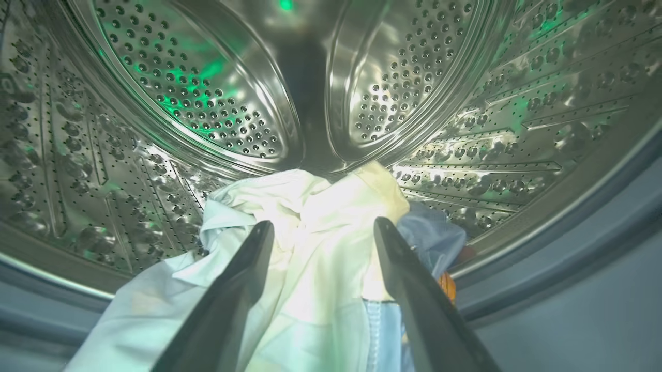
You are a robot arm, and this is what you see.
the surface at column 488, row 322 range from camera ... 12.3 cm
